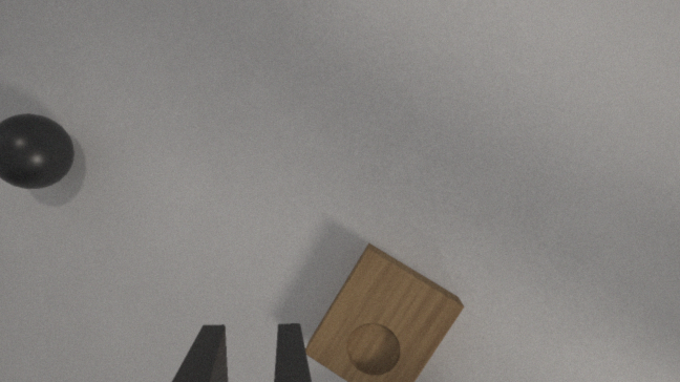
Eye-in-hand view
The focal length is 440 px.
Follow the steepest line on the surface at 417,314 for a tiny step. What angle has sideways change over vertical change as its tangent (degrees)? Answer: 90 deg.
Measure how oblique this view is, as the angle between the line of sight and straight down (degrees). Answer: 6 deg.
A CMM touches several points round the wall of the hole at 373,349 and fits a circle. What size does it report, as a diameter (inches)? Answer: 1.1 inches.
